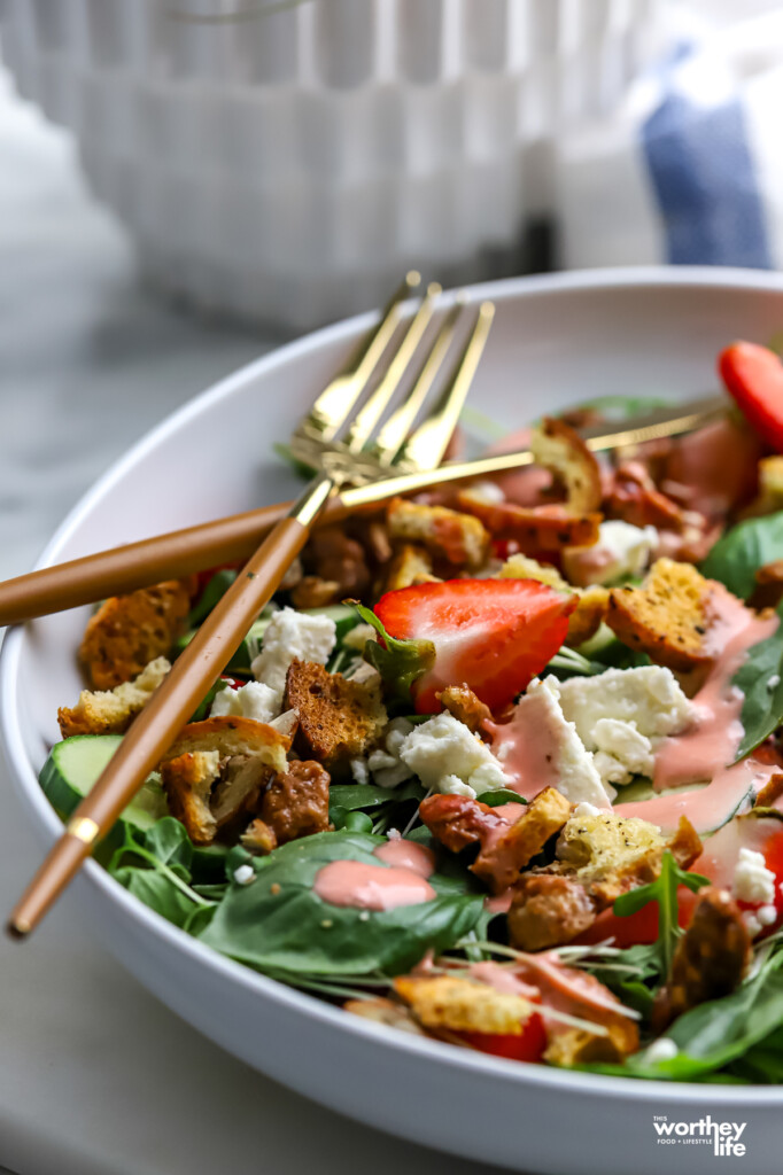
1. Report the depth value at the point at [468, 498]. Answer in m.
0.470 m.
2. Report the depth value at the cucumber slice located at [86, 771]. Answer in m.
The cucumber slice located at [86, 771] sits about 0.369 m away.
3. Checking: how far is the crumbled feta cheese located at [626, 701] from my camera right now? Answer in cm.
It's roughly 40.2 cm from the lens.
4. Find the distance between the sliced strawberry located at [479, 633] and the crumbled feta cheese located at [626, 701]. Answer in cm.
The distance is about 3.5 cm.
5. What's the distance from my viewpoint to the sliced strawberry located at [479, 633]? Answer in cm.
40.3 cm.
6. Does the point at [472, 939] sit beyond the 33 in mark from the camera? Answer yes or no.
no
